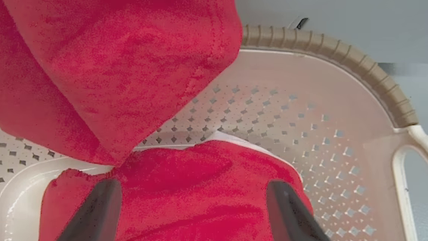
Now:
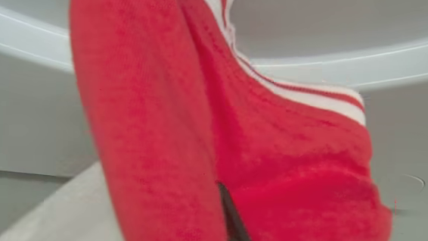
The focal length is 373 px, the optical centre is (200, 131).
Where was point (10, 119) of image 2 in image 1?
out of view
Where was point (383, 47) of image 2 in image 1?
out of view
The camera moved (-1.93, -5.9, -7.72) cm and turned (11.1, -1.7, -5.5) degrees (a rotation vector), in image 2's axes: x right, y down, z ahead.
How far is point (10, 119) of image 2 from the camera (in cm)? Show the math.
Same point in image 1: out of view, so can't triangulate
Depth by eye ≈ 24.2 cm
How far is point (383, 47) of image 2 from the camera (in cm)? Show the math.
Same point in image 1: out of view, so can't triangulate
Depth by eye ≈ 17.7 cm
